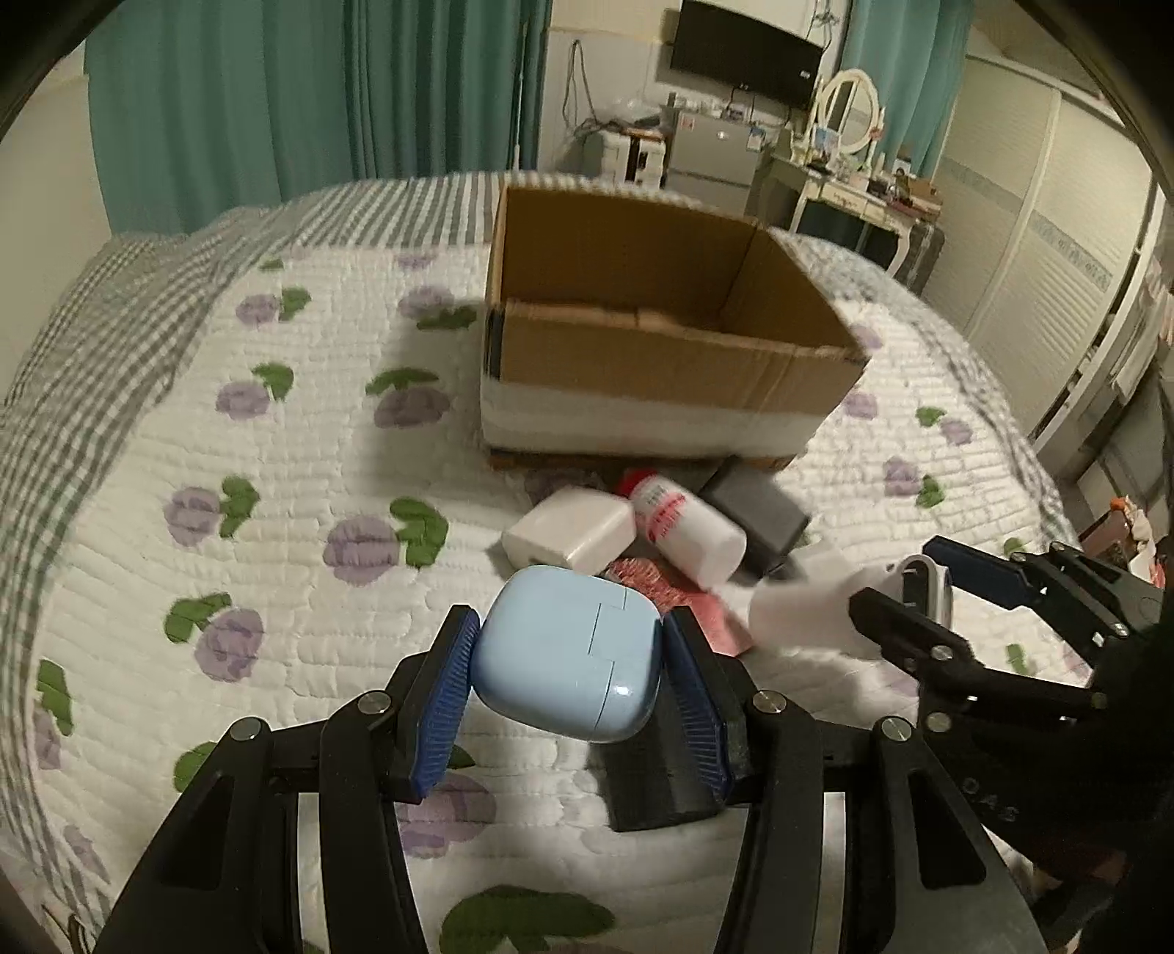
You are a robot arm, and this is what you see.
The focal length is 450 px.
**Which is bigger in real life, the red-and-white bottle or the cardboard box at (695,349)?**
cardboard box

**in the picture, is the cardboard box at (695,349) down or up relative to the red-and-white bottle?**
up

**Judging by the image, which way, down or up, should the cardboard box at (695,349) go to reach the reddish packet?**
down

